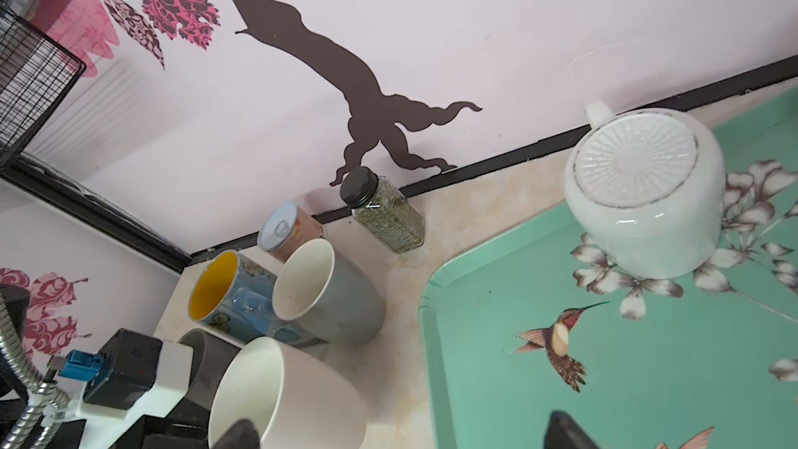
### To pick up the dark-lidded jar, how wide is it across?
5.2 centimetres

### What would a ruler say the dark-lidded jar is, lengthwise?
11.1 centimetres

### How much distance separates the camera from the green tray?
25.6 centimetres

